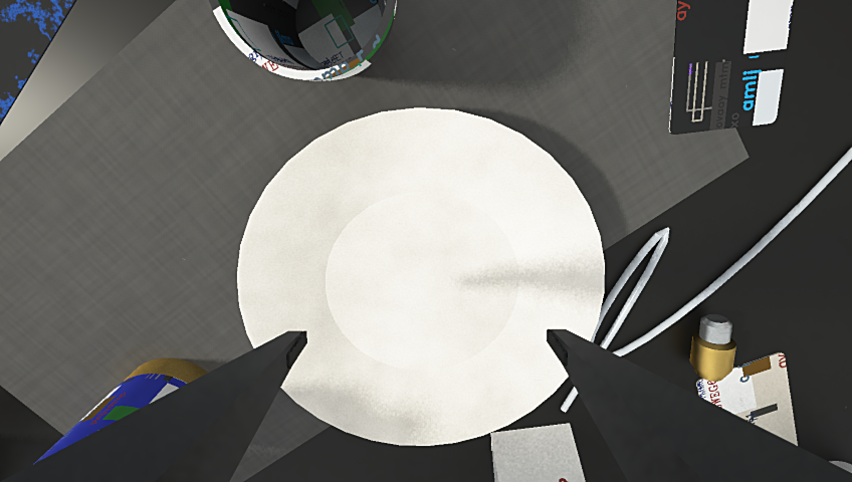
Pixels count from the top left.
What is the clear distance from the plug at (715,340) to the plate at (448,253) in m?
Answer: 0.066 meters
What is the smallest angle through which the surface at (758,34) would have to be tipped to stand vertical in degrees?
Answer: 90°
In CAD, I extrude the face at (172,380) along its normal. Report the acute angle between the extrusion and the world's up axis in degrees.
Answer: 89°
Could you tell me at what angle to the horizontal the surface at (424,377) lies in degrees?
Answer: 23°
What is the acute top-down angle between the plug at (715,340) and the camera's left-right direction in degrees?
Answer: 85°
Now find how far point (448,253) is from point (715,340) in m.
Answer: 0.156 meters
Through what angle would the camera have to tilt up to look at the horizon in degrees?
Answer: 72°
